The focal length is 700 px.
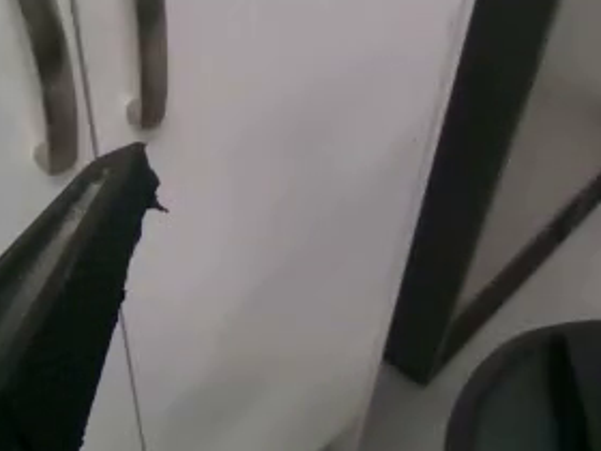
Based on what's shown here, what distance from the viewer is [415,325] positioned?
2.653 feet

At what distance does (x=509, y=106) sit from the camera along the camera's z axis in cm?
55.8

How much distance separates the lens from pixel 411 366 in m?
0.868

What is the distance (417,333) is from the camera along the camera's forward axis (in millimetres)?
813

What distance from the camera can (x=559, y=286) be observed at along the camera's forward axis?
965mm
